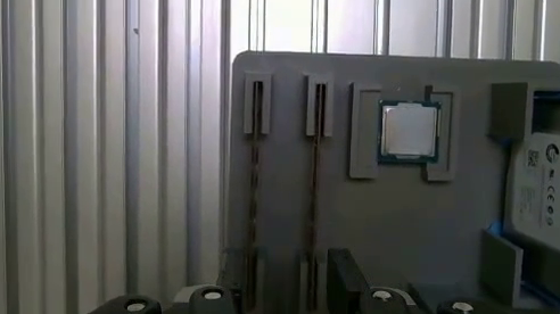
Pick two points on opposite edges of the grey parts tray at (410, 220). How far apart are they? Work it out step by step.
True size ≈ 17.0 cm
Edges: (229, 183), (502, 193)
Size in the image = √((502 - 229)² + (193 - 183)²) = 273 px
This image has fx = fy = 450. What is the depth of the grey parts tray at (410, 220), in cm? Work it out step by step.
Distance from the camera = focal length × true size / size in the image = 450 × 17.0 / 273 = 28.0 cm
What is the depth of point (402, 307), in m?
0.104
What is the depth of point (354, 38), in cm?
28.1
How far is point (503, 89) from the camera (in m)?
0.261
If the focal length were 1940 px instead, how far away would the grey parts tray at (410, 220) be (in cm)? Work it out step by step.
Distance from the camera = focal length × true size / size in the image = 1940 × 17.0 / 273 = 120.8 cm
